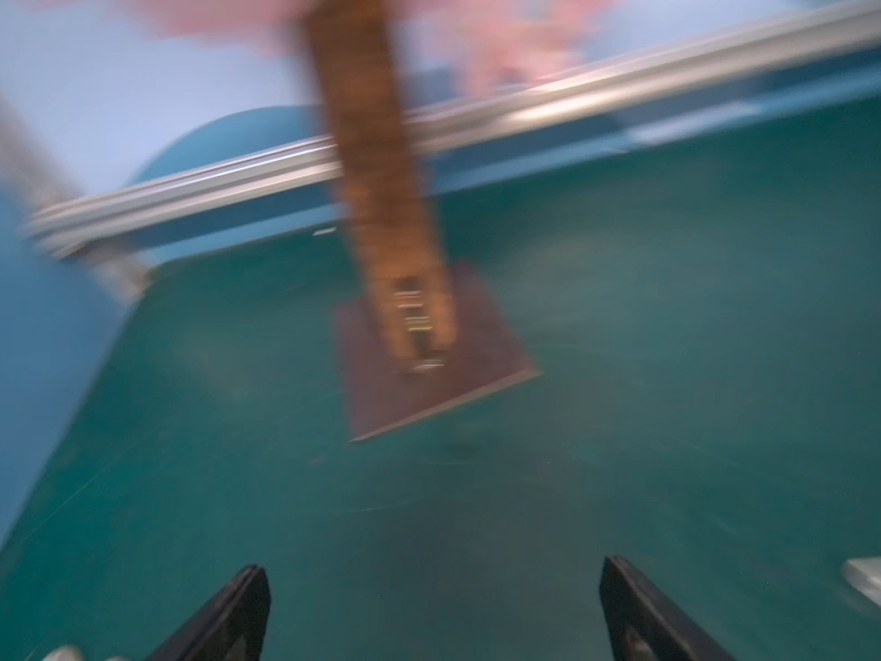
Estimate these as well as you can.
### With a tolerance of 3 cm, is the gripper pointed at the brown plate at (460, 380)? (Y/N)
N.

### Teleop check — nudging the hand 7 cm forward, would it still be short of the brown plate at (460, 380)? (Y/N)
Y.

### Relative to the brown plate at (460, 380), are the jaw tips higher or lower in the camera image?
Lower.

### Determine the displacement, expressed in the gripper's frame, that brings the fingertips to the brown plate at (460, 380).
Right by 2.2 cm; down by 4.6 cm; forward by 17.0 cm.

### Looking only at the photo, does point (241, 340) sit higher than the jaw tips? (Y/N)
Y.

